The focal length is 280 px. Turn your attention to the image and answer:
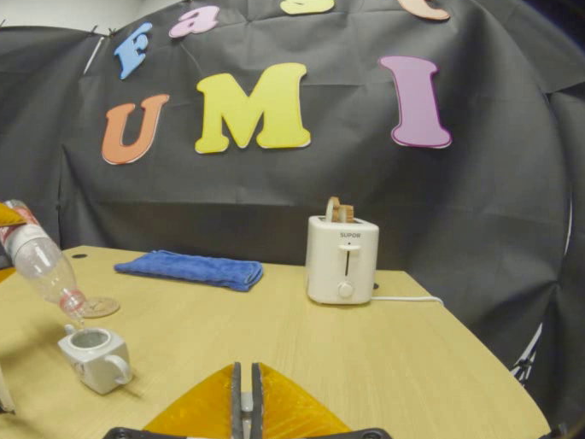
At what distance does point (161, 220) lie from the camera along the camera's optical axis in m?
0.801

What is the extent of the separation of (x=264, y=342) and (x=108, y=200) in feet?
2.831

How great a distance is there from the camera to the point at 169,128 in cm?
81.2

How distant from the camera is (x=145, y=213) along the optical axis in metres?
0.811

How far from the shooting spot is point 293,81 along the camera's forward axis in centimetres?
68.8

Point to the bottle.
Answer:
(44, 261)

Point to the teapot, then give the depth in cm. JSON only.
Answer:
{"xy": [95, 358], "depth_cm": 16.5}

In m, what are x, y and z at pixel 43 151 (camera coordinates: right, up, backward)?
(-1.064, 0.393, -0.789)

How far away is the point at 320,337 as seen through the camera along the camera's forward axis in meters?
0.358

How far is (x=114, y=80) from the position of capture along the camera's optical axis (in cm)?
89.4

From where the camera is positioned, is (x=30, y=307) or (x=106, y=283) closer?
(x=30, y=307)

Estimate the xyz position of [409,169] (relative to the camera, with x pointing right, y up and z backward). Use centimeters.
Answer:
(29.0, 14.3, -61.9)

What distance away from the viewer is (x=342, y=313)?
0.447 meters

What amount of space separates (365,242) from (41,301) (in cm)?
64.5

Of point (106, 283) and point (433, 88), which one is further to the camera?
point (433, 88)

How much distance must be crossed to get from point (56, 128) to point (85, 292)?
1.016 meters

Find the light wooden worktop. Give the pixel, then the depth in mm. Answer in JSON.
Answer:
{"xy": [300, 342], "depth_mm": 340}

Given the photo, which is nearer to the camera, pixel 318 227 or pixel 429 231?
pixel 318 227

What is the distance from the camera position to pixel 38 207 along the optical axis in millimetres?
779

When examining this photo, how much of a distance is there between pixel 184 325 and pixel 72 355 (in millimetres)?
215
